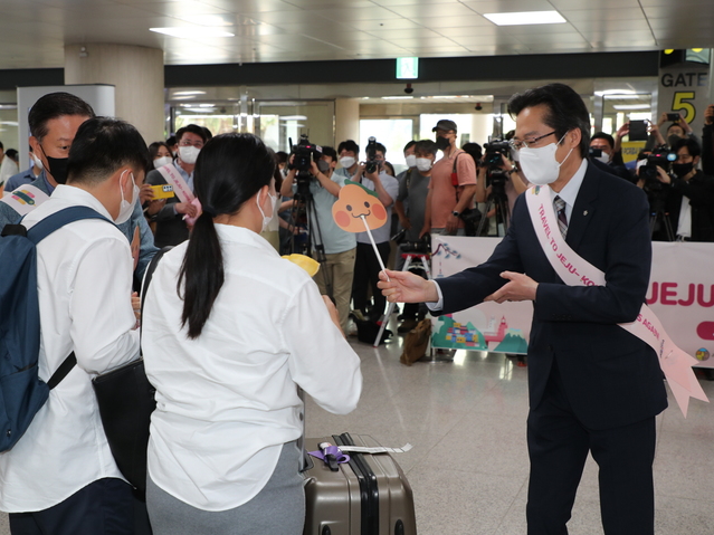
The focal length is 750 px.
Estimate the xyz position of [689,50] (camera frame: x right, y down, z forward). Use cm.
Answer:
(486, -316, 1093)

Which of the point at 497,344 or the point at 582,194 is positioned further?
the point at 497,344

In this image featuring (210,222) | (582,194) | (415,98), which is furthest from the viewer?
(415,98)

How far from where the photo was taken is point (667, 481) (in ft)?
11.8

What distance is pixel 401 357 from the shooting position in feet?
19.5

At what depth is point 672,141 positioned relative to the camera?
6.59 m

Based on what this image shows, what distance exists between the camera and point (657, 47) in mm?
10137

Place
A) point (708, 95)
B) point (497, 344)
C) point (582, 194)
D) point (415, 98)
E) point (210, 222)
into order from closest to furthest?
1. point (210, 222)
2. point (582, 194)
3. point (497, 344)
4. point (708, 95)
5. point (415, 98)

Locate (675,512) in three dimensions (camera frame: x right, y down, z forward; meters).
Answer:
(1.39, 1.07, 3.27)

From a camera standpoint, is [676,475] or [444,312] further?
[676,475]

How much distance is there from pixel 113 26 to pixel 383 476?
8.07m

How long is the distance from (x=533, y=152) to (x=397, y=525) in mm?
1092

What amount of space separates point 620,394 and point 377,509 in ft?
2.37

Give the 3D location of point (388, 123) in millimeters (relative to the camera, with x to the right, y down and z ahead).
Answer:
(575, -2646, 13793)

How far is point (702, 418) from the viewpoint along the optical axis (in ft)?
15.1

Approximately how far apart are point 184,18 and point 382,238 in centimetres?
346

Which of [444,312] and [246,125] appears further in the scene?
[246,125]

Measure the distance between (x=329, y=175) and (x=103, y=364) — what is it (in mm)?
5595

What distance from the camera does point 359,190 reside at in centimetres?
215

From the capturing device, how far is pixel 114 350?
5.56ft

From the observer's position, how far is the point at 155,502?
158cm

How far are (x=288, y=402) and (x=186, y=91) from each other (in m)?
13.4

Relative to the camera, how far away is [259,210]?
161 centimetres
